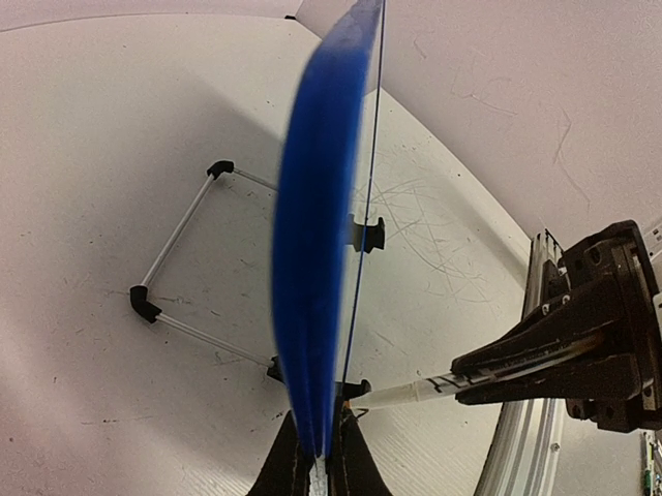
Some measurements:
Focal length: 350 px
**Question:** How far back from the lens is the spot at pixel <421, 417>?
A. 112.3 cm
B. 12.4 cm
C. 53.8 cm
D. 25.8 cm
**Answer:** D

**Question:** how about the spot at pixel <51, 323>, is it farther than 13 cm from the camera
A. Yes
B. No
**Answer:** A

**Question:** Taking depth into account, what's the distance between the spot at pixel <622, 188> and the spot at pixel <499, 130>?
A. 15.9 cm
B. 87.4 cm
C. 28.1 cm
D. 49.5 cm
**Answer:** C

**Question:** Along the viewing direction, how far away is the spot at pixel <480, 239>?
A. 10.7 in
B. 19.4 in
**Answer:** B

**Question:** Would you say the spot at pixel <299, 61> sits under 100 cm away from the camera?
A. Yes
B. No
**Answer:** A

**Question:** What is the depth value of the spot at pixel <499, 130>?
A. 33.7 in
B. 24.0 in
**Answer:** B

